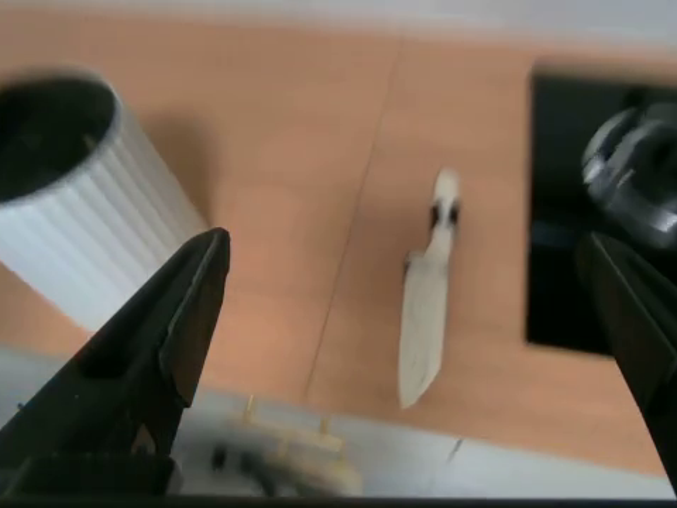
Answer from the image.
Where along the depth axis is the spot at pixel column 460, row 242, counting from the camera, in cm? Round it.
48
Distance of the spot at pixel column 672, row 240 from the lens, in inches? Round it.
18
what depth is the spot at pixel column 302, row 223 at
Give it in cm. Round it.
51
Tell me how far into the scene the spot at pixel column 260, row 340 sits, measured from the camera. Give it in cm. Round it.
45
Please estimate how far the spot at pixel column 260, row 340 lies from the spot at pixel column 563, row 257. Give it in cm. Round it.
31
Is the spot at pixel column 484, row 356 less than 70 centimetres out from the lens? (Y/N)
Y
